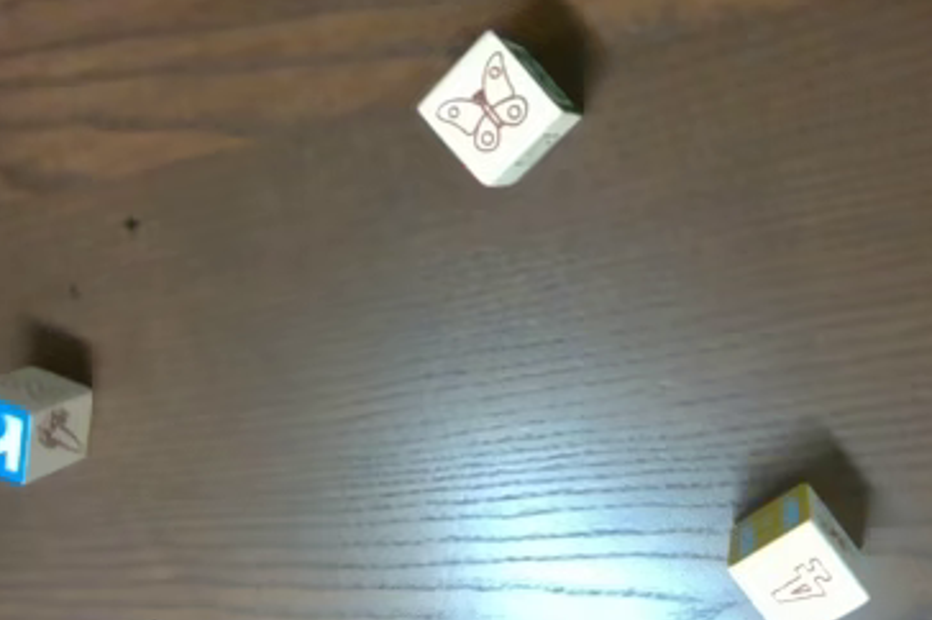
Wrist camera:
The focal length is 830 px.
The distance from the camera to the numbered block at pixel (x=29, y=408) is 0.288 m.
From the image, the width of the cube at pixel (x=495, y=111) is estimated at 0.033 m.
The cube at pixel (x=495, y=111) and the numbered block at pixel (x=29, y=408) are 0.198 m apart.
